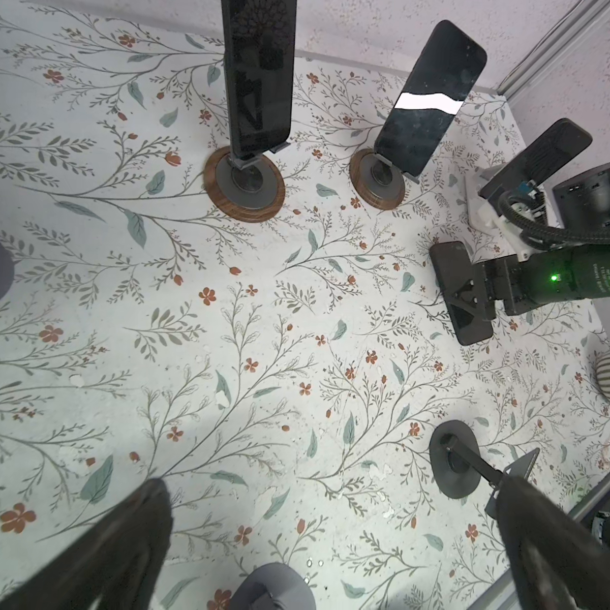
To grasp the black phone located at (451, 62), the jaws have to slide right.
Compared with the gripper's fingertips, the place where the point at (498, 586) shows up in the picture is lower.
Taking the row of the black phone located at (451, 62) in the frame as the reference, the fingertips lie below it.
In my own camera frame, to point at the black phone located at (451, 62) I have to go up.
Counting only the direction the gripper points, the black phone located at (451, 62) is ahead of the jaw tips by 0.400 m.
